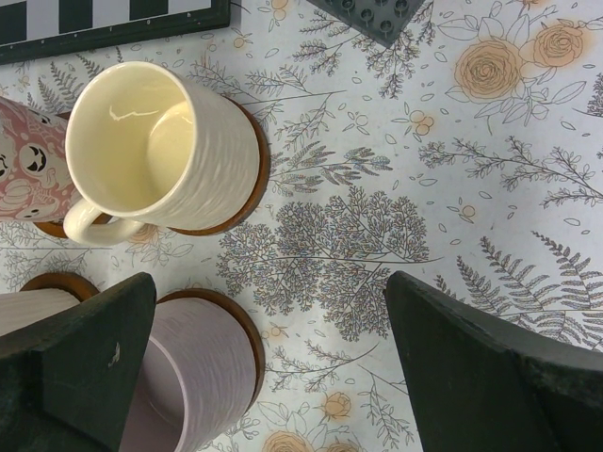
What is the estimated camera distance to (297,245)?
0.300m

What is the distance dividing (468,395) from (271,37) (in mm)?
289

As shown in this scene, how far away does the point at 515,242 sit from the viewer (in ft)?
0.875

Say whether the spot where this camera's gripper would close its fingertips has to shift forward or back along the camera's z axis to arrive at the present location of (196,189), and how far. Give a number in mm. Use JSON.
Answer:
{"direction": "forward", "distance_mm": 79}

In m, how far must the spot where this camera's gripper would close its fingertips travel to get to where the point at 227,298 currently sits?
0.171

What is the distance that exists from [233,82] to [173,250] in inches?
5.54

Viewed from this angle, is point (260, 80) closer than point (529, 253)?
No

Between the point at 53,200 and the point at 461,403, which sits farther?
the point at 53,200

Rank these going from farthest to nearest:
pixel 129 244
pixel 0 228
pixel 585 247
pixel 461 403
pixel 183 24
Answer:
pixel 0 228 → pixel 129 244 → pixel 183 24 → pixel 585 247 → pixel 461 403

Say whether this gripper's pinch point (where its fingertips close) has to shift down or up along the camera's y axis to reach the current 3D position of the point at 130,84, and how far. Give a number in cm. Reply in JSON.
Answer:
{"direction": "up", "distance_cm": 10.6}

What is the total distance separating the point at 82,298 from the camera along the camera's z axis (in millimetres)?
330

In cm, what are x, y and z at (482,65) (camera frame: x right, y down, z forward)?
(11.8, -10.5, 27.4)

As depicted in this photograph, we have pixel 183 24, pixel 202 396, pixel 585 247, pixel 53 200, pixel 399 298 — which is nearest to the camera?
pixel 399 298

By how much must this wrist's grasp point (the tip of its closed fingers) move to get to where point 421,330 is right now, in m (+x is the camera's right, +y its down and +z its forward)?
(0.045, 0.009, -0.032)

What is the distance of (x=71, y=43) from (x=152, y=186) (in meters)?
0.152

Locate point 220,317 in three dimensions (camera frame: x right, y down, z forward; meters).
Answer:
(-0.058, 0.064, 0.282)

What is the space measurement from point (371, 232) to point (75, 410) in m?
0.227

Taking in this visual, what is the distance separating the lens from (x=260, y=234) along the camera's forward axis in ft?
1.005

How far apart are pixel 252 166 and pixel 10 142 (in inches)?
5.96

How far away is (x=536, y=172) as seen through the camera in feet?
0.869

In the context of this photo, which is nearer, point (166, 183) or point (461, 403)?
point (461, 403)

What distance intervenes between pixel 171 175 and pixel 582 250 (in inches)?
10.90

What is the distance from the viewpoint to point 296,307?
298 mm

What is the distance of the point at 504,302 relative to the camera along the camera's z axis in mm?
267

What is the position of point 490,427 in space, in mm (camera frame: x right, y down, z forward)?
(37, 39, 81)

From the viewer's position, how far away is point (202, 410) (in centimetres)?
22.2

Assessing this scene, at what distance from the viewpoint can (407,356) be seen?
5.06 inches
